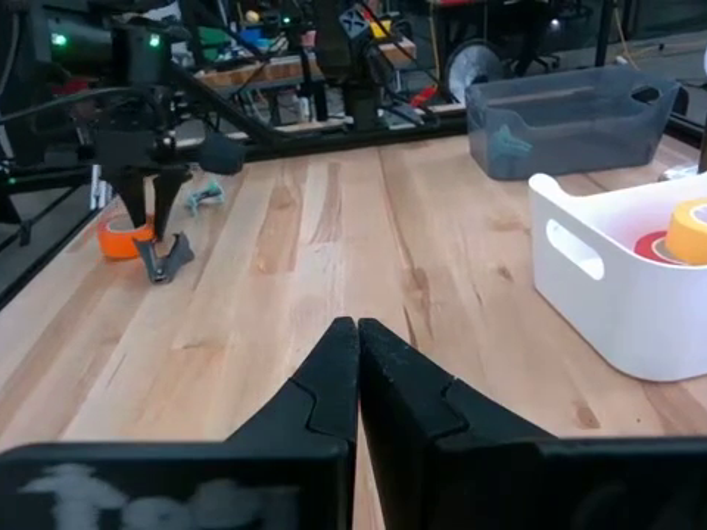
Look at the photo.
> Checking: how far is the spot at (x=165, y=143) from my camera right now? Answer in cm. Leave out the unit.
41.8
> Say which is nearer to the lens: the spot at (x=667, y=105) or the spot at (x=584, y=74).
spot at (x=667, y=105)
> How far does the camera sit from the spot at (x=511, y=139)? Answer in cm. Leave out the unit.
52.0
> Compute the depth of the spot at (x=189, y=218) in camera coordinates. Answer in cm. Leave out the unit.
55.6
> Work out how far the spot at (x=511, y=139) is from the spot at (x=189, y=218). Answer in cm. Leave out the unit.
37.1
